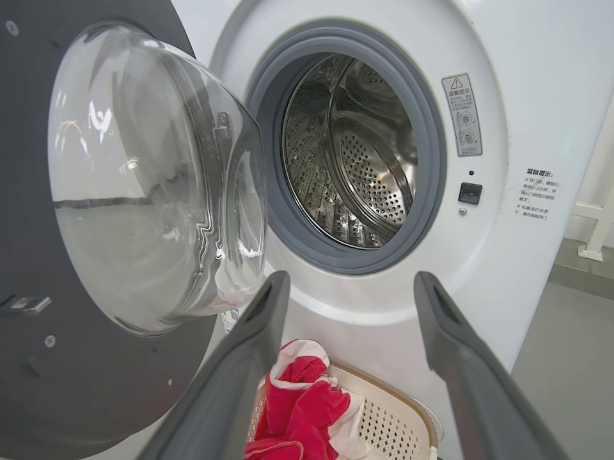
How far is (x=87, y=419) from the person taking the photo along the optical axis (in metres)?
0.215

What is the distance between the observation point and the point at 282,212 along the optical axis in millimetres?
552

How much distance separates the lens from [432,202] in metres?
0.352

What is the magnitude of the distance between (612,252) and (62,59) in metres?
1.372

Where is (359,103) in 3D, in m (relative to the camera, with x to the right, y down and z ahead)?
(0.117, -0.288, 0.701)

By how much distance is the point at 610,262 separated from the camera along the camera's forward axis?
34.51 inches

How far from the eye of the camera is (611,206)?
81.6 cm

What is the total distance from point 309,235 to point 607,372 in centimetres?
72.2

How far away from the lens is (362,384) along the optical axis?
49.1 cm

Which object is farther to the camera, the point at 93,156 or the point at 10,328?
the point at 93,156

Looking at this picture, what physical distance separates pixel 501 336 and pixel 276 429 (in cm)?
36.0

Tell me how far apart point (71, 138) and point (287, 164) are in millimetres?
406

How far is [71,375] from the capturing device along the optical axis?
20.3cm

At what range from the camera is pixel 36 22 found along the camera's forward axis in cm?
17.5

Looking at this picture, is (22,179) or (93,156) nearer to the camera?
(22,179)

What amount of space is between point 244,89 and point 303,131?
24.4cm

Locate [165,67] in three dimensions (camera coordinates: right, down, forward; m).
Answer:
(-0.115, -0.132, 0.263)

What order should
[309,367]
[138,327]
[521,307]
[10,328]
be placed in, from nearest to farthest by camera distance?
1. [10,328]
2. [138,327]
3. [521,307]
4. [309,367]

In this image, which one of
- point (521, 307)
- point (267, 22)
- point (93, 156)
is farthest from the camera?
point (267, 22)

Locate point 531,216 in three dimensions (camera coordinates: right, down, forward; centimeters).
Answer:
(21.4, -1.3, 27.8)

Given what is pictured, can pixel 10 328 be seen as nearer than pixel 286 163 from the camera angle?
Yes

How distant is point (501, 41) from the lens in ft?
0.814

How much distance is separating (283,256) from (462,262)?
0.993ft
